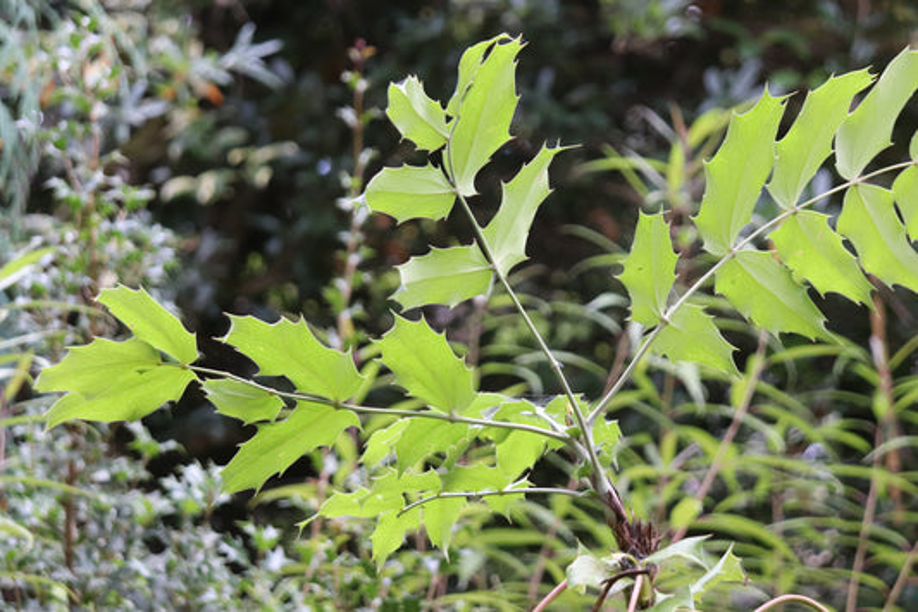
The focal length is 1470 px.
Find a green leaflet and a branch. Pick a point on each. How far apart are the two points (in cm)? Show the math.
Green leaflet: pixel (738, 174), depth: about 76.2 cm
Branch: pixel (552, 359), depth: about 74.3 cm
Difference across the image: about 13.7 cm
Depth difference = 76.2 - 74.3 = 1.9 cm
Straight-line distance = sqrt(difference across the image^2 + depth difference^2) = sqrt(13.7^2 + 1.9^2) = 13.8 cm
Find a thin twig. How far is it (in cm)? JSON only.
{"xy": [388, 411], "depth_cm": 69.0}
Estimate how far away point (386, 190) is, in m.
0.75
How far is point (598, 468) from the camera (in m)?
0.73
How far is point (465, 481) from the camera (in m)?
0.75
